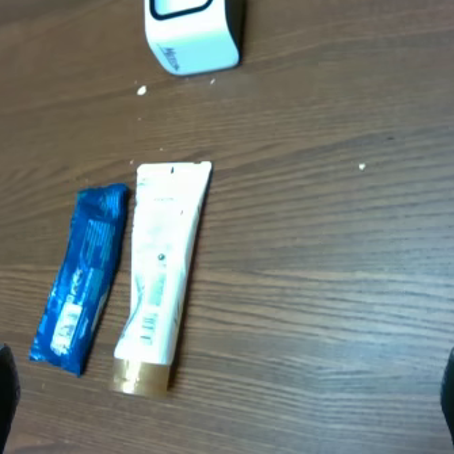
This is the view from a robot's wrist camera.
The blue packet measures 4.7 cm across.
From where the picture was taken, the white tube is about 42.8 cm away.
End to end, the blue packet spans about 18.0 cm.
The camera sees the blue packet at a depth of 41.0 cm.
